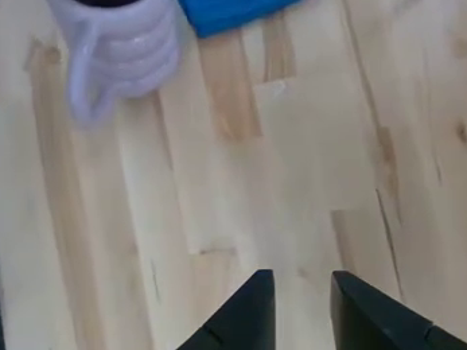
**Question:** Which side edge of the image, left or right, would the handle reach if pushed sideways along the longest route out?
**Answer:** right

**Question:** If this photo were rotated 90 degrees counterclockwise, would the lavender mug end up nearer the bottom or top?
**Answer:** bottom

